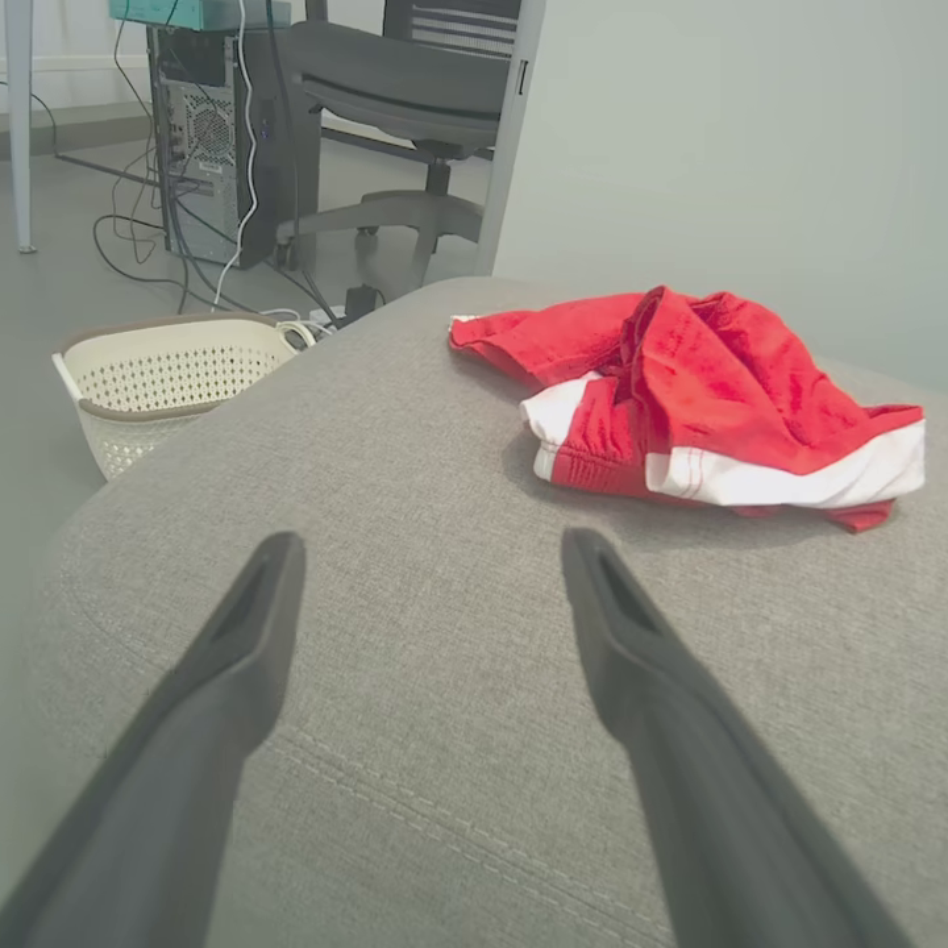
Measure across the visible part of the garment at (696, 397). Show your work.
Actual size ≈ 20.5 cm
Edges: (495, 367), (923, 432)
Size in the image = √((923 - 495)² + (432 - 367)²) = 433 px
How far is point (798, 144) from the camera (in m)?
0.643
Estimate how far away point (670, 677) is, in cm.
7.5
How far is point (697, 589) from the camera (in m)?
0.262
